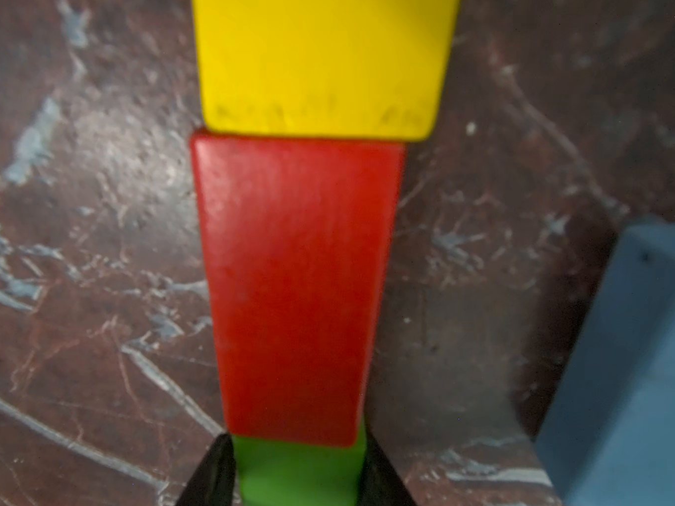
1. For alignment with the light-blue block at (x=668, y=369), what lateral step should the arm take? Reply in plain English.
About 6.4 centimetres right.
2. Could you say whether the red block at (x=293, y=286) or the green cube is closer to the end effector tips? Reply in plain English.
Should be the green cube.
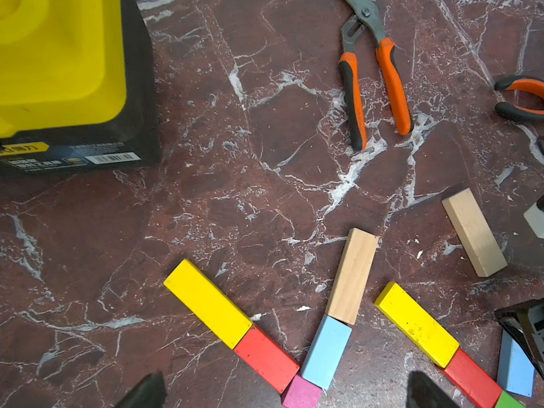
3. For alignment with the light-blue block at (x=327, y=353), what lateral step should the arm take? Reply in plain English.
About 4.3 centimetres right.
4. Could you say whether the long yellow bar at (x=206, y=303) or the loose plain-wood bar at (x=473, y=232) is closer to the end effector tips? Reply in plain English.
Should be the long yellow bar.
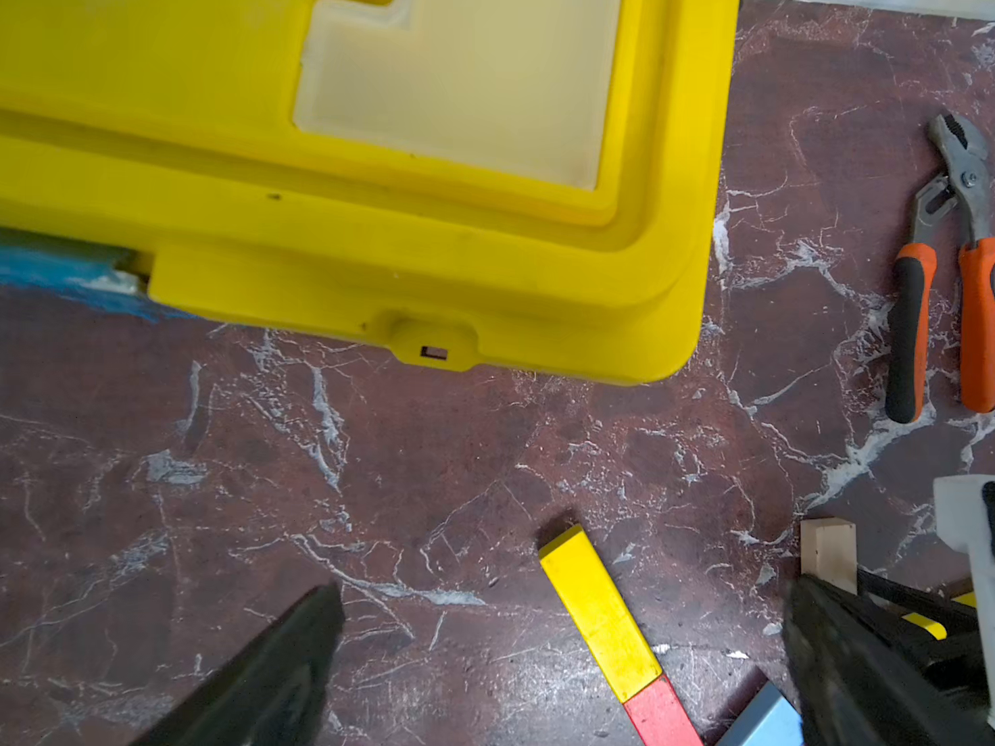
5. For alignment with the yellow toolbox at (x=333, y=152), what lateral step should the arm take? Reply in plain English.
About 4.9 centimetres left.
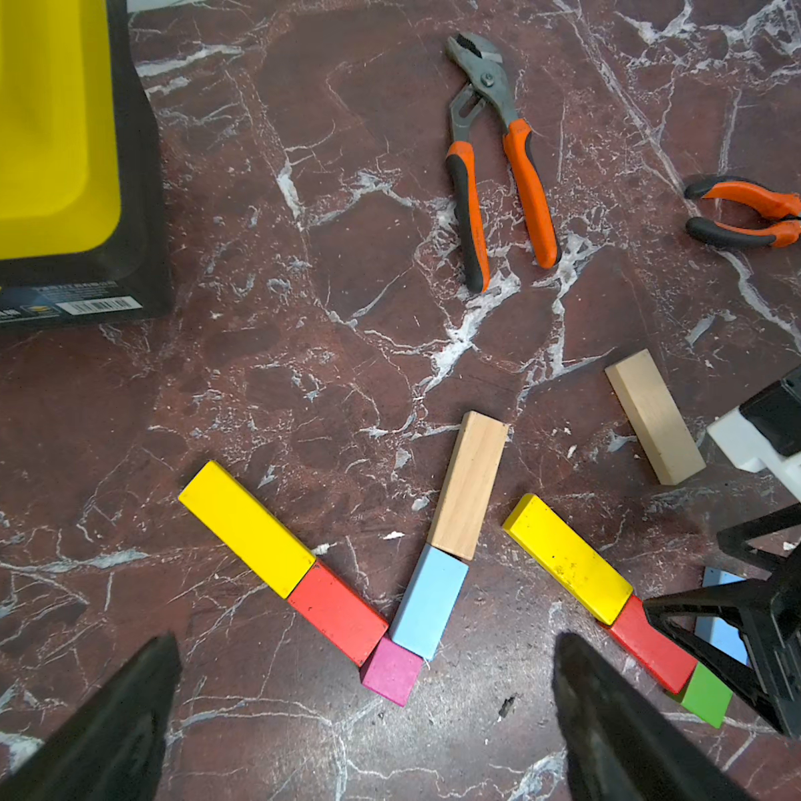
6. For alignment with the plain bar, what lateral step should the arm take? Reply in plain English.
About 21.0 centimetres right.
